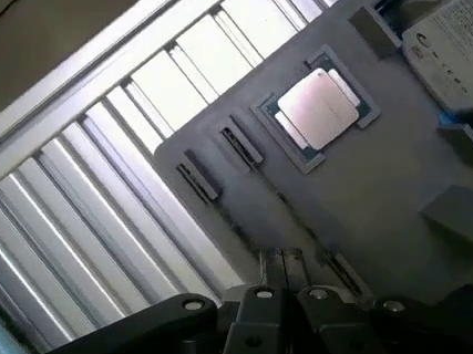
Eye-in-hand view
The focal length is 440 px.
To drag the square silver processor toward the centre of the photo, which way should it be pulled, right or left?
left
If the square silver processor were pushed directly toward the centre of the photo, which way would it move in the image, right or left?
left
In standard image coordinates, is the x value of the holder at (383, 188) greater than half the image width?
yes
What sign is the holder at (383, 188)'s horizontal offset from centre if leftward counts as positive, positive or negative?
negative
